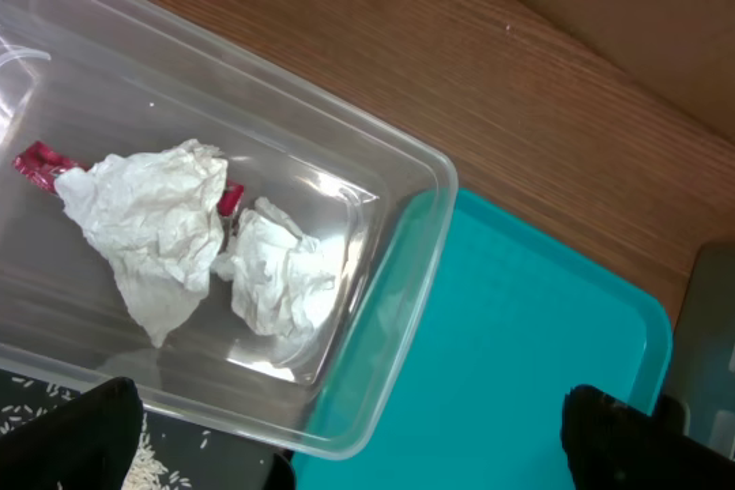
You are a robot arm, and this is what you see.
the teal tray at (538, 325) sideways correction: Right 168mm
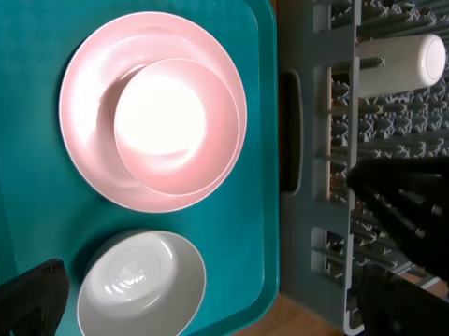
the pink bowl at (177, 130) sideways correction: Left 38mm
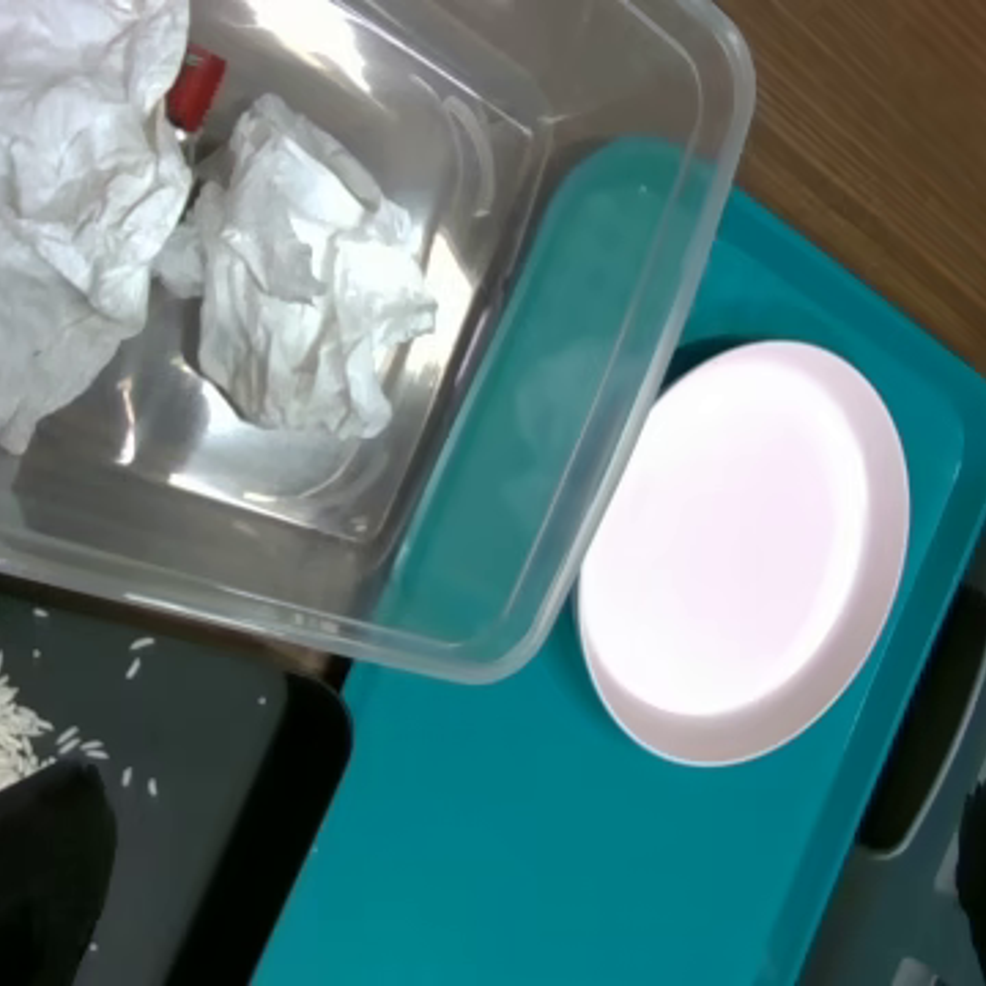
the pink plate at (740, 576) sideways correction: Right 93mm
